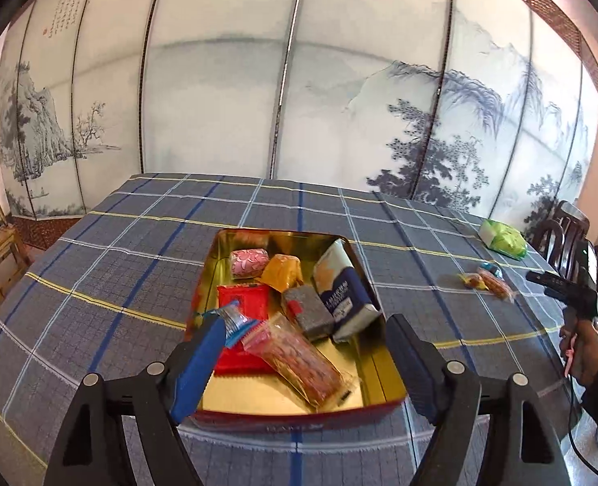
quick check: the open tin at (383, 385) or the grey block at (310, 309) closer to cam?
Closer: the open tin
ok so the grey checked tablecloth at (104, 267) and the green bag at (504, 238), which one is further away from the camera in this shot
The green bag sits farther back.
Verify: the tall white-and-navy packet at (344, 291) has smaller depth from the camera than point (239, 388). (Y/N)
N
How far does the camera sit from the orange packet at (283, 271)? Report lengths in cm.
It's 28.2 centimeters away.
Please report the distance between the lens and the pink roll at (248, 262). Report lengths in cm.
Approximately 31.0 centimeters.
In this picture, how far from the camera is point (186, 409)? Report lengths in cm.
The depth is 6.2 centimeters.
